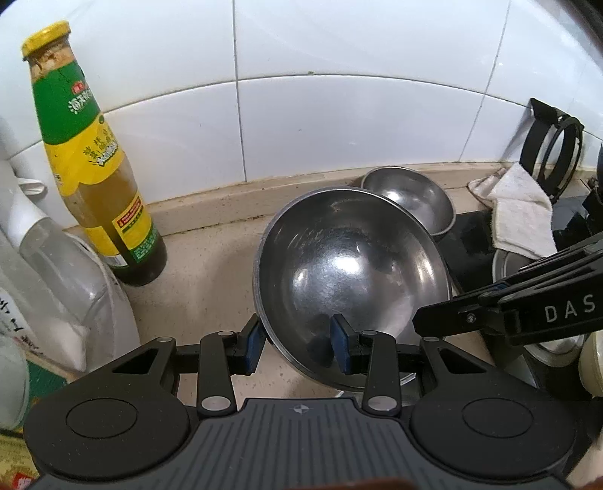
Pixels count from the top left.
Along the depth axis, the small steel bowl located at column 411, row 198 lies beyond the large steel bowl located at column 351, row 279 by 5.7 in.
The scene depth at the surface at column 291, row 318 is 5.7 in.
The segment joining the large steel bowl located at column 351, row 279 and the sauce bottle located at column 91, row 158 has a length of 7.9 in.
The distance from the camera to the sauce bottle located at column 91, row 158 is 6.0 in.
